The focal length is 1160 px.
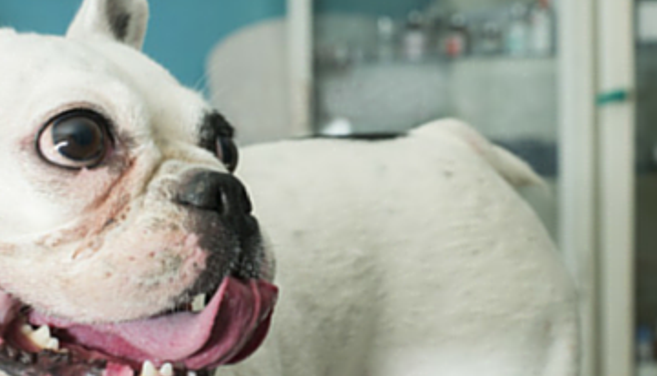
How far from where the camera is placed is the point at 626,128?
2388mm

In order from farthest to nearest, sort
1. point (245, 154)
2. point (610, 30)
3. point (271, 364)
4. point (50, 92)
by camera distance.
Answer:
point (610, 30) > point (245, 154) > point (271, 364) > point (50, 92)

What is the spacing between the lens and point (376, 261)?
1102 millimetres

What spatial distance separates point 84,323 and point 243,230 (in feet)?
0.36

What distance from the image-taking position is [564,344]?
1157mm

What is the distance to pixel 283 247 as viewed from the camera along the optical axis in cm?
104

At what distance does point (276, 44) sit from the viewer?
2.88 metres

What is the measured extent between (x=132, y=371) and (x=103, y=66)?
19 cm

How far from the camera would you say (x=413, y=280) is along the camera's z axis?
3.67ft

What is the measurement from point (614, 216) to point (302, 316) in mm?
1508

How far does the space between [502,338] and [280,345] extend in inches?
9.6

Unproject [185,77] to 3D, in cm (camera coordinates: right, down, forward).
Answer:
(-33, -25, 266)

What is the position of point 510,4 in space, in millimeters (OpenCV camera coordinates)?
(417, -421, 2697)

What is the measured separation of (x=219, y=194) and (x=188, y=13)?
204cm

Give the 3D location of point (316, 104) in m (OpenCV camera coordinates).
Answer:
(-0.03, -0.20, 2.78)

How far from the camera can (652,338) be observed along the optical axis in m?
2.53

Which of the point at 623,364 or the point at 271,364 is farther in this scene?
the point at 623,364

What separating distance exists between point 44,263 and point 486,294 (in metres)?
0.57

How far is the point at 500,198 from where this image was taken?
1185 mm

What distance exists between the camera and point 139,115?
2.34 feet

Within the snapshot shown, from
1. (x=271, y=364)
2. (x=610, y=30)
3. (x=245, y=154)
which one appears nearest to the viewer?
(x=271, y=364)

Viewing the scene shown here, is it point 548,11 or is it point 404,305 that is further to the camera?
point 548,11

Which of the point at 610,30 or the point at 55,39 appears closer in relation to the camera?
the point at 55,39
